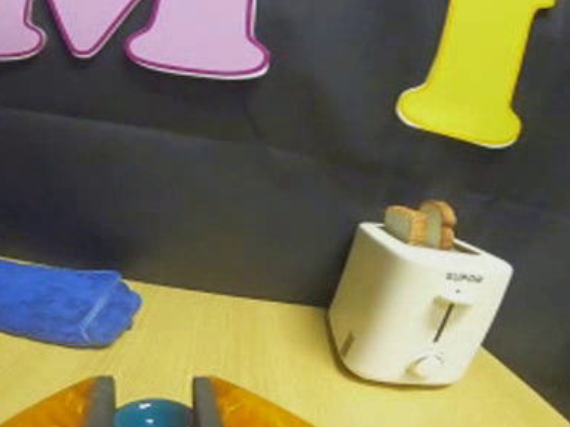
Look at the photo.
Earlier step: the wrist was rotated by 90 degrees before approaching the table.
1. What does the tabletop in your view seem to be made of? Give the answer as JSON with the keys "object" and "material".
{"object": "tabletop", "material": "wood or wood-look laminate"}
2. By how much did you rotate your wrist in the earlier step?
90 degrees
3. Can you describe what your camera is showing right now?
A white toaster with bread sticking out of its top stands on a light wooden table with a blue cloth to its left, in front of a dark backdrop with pink and yellow letter cutouts, while orange gripper fingers and a teal object show at the bottom.
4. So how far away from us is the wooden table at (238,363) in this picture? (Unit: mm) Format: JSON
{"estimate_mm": 386}
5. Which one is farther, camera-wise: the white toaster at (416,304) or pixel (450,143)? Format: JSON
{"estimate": "pixel (450,143)"}
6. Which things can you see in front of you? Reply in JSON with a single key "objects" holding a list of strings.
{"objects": ["white toaster", "bread slices", "blue towel", "light wooden table", "pink letter cutout", "yellow letter cutout", "dark backdrop", "teal object between the gripper fingers", "orange gripper fingers"]}
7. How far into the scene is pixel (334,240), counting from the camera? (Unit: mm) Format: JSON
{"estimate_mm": 541}
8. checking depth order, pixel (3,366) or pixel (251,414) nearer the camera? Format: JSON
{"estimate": "pixel (251,414)"}
